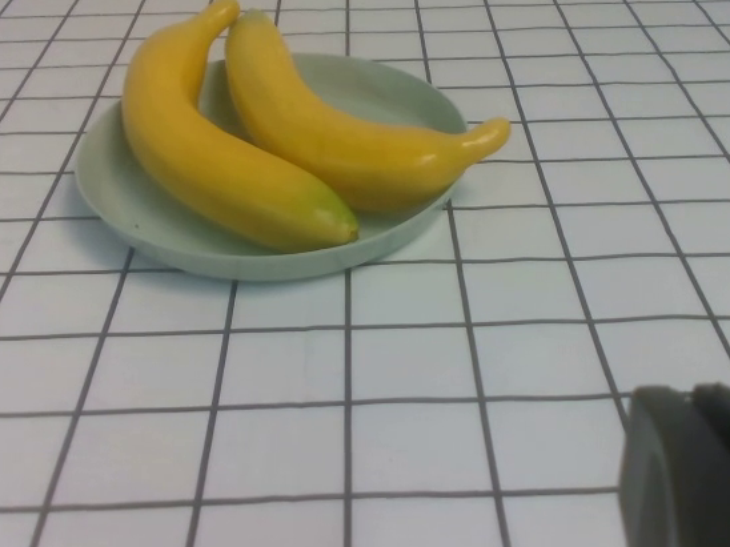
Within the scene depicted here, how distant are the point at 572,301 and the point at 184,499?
171mm

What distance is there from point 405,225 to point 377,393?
8.1 cm

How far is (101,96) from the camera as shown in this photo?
1.549 ft

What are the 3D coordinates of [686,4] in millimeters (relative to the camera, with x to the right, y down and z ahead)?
(218, -182, 553)

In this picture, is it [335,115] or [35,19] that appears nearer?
[335,115]

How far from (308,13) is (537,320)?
318 millimetres

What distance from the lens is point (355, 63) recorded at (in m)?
0.455

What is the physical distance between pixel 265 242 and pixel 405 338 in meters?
0.078

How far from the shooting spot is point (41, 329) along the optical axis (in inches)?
12.93

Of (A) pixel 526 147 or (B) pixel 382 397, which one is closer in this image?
(B) pixel 382 397

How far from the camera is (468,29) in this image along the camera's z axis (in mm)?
526

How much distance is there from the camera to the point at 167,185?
363mm

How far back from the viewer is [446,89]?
467 mm

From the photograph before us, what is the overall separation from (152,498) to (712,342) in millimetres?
217

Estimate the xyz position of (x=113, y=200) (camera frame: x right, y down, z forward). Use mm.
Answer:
(-117, -34, 384)

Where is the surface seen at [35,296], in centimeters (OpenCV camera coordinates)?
(-13.8, 1.0, 34.4)

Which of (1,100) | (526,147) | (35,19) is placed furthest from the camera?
(35,19)

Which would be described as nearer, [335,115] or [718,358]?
[718,358]

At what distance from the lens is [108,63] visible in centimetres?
50.3

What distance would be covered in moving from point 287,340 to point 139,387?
0.190ft

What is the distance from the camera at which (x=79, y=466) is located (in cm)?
27.7

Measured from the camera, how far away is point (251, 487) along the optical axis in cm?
26.7

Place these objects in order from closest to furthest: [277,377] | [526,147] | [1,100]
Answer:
[277,377]
[526,147]
[1,100]
